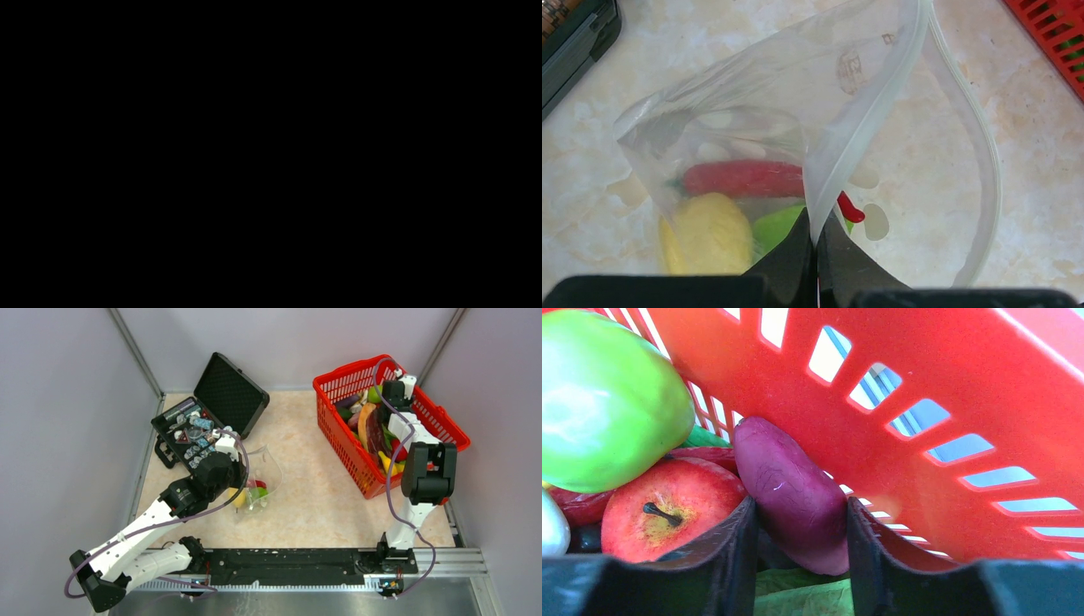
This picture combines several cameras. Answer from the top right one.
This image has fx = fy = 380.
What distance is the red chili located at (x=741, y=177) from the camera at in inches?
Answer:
12.2 in
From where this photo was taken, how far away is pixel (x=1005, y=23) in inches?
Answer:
17.2 in
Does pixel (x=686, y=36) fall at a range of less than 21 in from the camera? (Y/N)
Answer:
Y
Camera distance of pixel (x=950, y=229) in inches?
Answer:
15.0 in
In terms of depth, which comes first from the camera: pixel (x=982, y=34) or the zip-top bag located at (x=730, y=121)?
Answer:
The zip-top bag located at (x=730, y=121)
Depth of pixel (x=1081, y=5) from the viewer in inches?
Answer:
14.2 in
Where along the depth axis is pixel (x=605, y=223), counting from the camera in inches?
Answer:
12.5 in
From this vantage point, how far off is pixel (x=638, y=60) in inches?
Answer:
13.6 in
